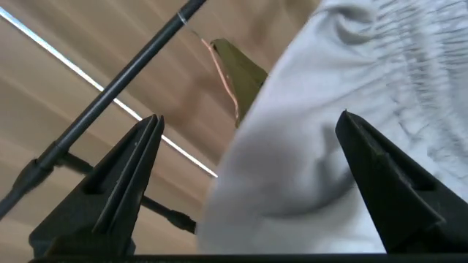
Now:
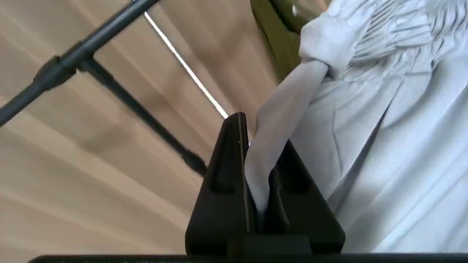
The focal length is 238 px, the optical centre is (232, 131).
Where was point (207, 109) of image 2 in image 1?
[183, 164]
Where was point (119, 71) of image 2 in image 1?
[92, 150]
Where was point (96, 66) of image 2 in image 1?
[71, 160]
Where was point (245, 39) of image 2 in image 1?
[203, 94]
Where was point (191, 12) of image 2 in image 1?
[150, 83]
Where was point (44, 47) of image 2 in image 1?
[15, 146]
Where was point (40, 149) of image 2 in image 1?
[19, 247]
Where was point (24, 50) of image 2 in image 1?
out of view
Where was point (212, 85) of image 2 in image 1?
[183, 141]
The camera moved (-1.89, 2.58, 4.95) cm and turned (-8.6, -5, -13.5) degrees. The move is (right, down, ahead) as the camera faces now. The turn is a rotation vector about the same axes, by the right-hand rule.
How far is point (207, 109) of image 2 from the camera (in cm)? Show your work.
Same point in image 1: (183, 164)
Lens distortion: small
Corrected for the turn = (183, 164) rotated by (8.6, 5, 13.5) degrees = (202, 118)
Parallax in y = 118 - 109 = 9 px, too small to triangulate
Estimated depth ~ 74.2 cm
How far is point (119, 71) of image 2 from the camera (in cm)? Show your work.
Same point in image 1: (92, 150)
Lens distortion: small
Corrected for the turn = (92, 150) rotated by (8.6, 5, 13.5) degrees = (121, 85)
Parallax in y = 85 - 71 = 14 px
Pixels from centre = 85 - 131 = -46 px
Depth = (focal length * move down - pixels from centre * move ahead) / parallax = (238 * 2.58 - (-46) * 4.95) / 14 = (614.04 - (-227.7)) / 14 = 841.74 / 14 = 60.1 cm
